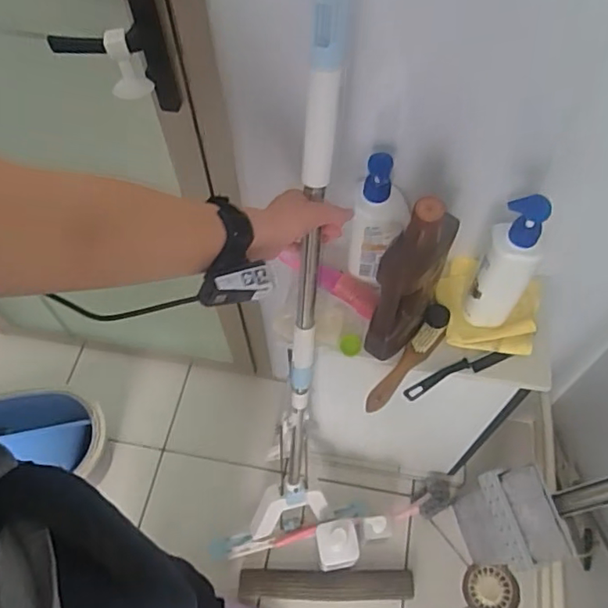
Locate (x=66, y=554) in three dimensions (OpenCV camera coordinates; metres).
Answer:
(-0.193, 0.204, 0.452)

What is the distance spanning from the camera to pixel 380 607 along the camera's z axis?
116.0 centimetres

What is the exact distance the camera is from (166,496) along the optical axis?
1.293 metres

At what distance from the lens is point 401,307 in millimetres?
740

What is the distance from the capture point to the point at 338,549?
1087 millimetres

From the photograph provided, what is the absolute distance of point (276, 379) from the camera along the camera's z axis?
1494mm

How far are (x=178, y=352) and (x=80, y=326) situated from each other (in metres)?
0.250

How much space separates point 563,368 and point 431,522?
0.477 m

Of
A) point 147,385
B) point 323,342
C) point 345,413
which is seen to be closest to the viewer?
point 323,342

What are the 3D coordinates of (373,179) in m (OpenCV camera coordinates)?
(0.088, -0.156, 0.695)

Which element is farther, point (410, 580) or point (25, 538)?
point (410, 580)

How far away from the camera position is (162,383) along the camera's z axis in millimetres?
1490

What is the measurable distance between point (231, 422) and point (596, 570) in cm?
85.2

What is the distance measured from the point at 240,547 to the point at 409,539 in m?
0.371

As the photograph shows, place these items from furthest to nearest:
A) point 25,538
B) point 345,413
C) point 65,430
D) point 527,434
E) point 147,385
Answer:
point 147,385 > point 527,434 > point 65,430 > point 345,413 > point 25,538

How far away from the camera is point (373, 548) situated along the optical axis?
48.07 inches

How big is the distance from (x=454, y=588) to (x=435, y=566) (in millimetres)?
57

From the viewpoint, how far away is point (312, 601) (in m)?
1.169

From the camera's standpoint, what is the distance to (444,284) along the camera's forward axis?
869 mm

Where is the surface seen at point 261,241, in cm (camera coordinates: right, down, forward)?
(-4.2, -6.3, 55.3)

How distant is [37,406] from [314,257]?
854mm

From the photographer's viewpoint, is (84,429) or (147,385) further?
(147,385)

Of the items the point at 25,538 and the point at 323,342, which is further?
the point at 323,342
